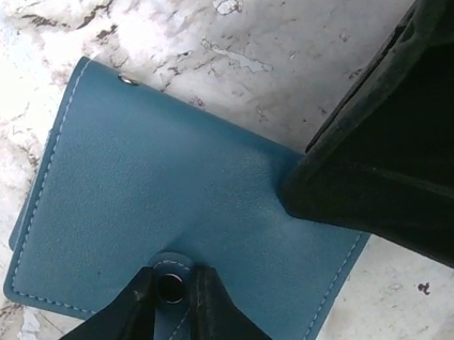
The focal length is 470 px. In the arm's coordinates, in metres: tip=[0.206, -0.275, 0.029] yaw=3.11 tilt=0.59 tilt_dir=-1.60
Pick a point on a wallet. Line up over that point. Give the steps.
Wallet: at (153, 192)
Where the gripper would land: (176, 255)
Gap right in the image ≈ -0.007 m
Gap up in the image ≈ 0.028 m
Image right, in the arm's axes = (cos(yaw), sin(yaw)) = (cos(3.11), sin(3.11)) = (-1.000, 0.032)
Image up, in the arm's axes = (-sin(yaw), cos(yaw)) = (-0.032, -1.000)
Move = gap right × image right + gap up × image up = -0.007 × (-1.000, 0.032) + 0.028 × (-0.032, -1.000) = (0.006, -0.028) m
New position = tip + move = (0.206, -0.275) + (0.006, -0.028) = (0.212, -0.303) m
Distance to move = √(0.006² + (-0.028)²) = 0.029 m
Lined up already (within 0.02 m)? 0.029 ≥ 0.02, so no
